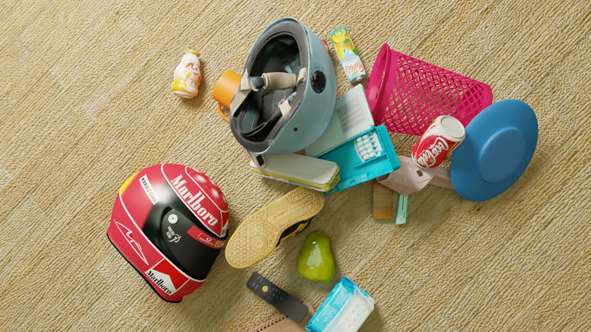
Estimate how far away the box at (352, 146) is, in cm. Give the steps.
Opposite edges: (348, 91), (386, 174)
Physical span across the view ≈ 19.0 cm
Apparent span = √((386 − 348)² + (174 − 91)²) = 91 px
Focal length ≈ 420 px
Depth = focal length × physical span ÷ apparent span = 420 × 19.0 ÷ 91 = 87.7 cm
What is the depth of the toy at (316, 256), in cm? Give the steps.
Opposite edges: (316, 231), (317, 281)
Physical span across the view ≈ 11.2 cm
Apparent span = √((317 − 316)² + (281 − 231)²) = 50 px
Depth = focal length × physical span ÷ apparent span = 420 × 11.2 ÷ 50 = 94.1 cm
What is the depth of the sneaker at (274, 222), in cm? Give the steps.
Opposite edges: (226, 260), (320, 192)
Physical span across the view ≈ 24.8 cm
Apparent span = √((320 − 226)² + (260 − 192)²) = 116 px
Depth = focal length × physical span ÷ apparent span = 420 × 24.8 ÷ 116 = 89.8 cm
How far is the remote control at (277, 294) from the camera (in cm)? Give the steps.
Opposite edges: (249, 278), (304, 316)
Physical span across the view ≈ 14.9 cm
Apparent span = √((304 − 249)² + (316 − 278)²) = 67 px
Depth = focal length × physical span ÷ apparent span = 420 × 14.9 ÷ 67 = 93.4 cm
